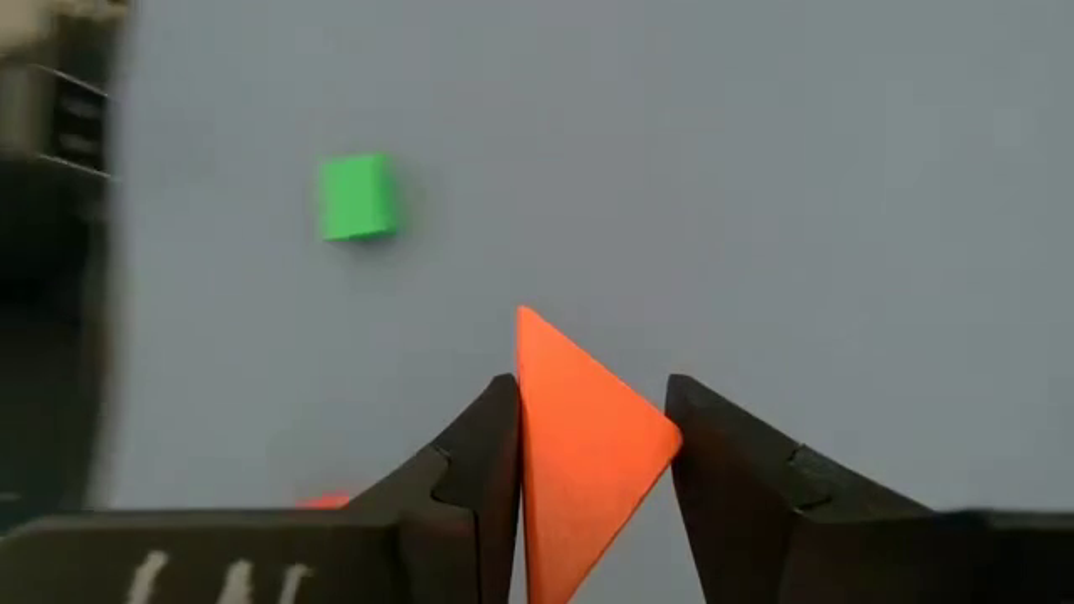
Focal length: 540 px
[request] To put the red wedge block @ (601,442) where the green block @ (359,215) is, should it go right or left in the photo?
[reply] left
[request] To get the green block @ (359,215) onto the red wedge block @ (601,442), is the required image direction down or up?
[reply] down
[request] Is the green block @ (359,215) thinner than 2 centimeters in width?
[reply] no
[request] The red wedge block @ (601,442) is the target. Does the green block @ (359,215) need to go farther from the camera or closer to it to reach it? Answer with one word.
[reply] closer
